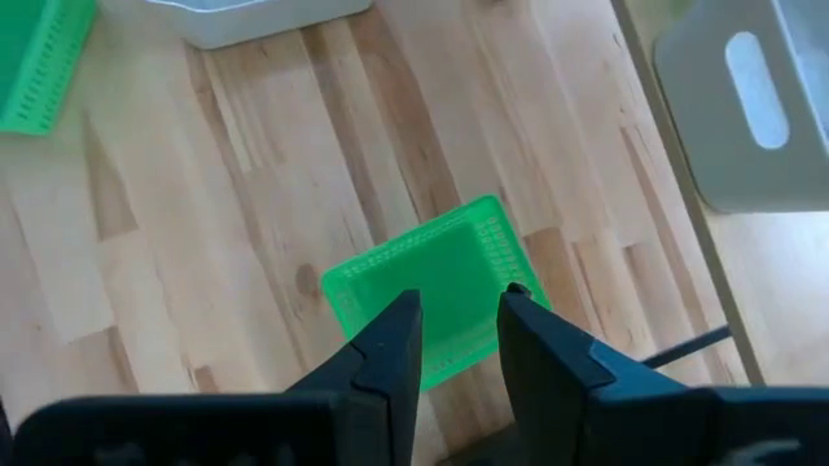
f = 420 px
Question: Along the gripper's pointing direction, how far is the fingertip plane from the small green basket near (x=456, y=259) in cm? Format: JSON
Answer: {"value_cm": 25.9}

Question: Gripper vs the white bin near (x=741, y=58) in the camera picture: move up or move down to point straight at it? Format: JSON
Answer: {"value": "up"}

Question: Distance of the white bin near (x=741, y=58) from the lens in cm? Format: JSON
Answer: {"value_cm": 20.9}

